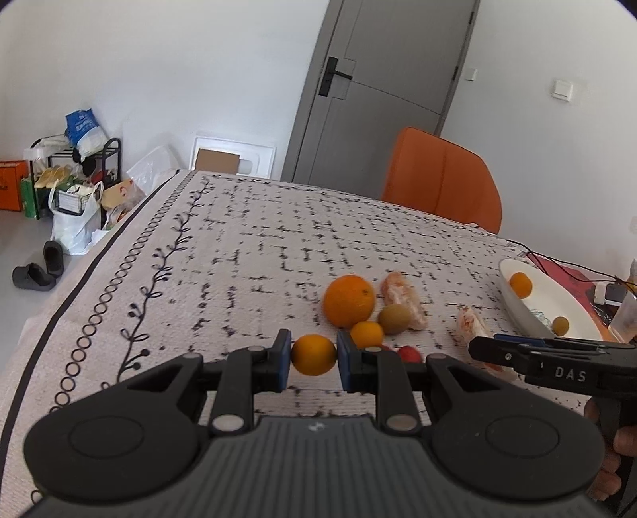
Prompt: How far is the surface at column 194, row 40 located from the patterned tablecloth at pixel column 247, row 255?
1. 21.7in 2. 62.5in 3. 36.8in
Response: 2

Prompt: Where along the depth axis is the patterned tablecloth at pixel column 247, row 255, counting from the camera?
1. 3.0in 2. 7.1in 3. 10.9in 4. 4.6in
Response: 3

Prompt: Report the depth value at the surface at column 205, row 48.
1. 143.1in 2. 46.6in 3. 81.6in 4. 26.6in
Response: 2

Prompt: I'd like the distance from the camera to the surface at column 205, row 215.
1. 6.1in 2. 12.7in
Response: 2

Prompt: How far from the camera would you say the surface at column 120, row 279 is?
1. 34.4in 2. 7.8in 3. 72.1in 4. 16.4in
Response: 2

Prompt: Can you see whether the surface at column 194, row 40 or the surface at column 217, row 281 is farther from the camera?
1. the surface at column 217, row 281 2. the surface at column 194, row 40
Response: 2

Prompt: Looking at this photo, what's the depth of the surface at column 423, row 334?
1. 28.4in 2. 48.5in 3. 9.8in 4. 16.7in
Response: 3

